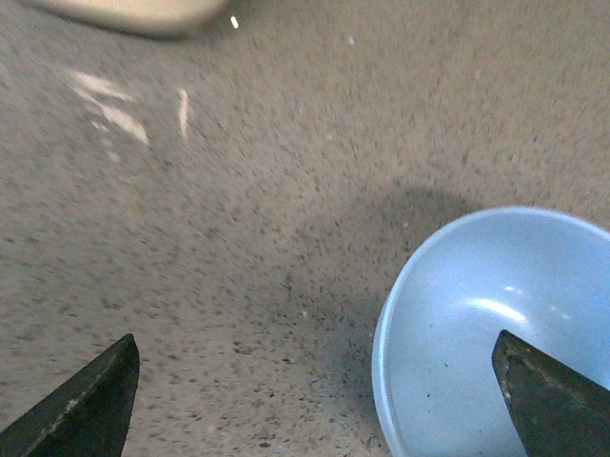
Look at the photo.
[request] How far must I translate sideways so my jaws align with the blue bowl seen at (x=524, y=271)? I need it in mm. A rough figure will do.
[reply] right: 112 millimeters
[request] How far must the end effector move forward until its tips are level with the blue bowl seen at (x=524, y=271)? I need it in mm. A rough figure will do.
[reply] 93 millimeters
